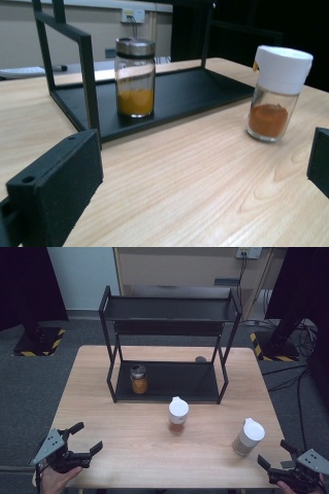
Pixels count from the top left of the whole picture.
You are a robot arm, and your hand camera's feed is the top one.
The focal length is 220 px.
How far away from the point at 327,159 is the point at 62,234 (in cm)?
9.8

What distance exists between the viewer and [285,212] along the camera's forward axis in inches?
9.65

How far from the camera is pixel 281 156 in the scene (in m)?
0.343

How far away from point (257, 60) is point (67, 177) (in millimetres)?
344

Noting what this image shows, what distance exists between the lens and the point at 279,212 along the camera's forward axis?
0.803 ft

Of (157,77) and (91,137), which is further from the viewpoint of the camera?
(157,77)

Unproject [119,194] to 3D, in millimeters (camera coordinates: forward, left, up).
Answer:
(256, 50, -80)

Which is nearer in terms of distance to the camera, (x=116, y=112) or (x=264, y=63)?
(x=264, y=63)

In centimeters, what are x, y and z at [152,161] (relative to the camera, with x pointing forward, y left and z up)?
(31.1, 1.6, -5.2)

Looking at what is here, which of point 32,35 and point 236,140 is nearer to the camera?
point 236,140

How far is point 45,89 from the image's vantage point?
1.625ft

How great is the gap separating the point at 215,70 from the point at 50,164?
2.370ft

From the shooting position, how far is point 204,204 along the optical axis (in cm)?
25.0

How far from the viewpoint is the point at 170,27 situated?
1.926 meters

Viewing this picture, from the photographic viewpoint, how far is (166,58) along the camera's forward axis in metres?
2.042

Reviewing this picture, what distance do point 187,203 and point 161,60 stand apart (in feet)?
6.222

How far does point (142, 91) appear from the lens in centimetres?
37.8

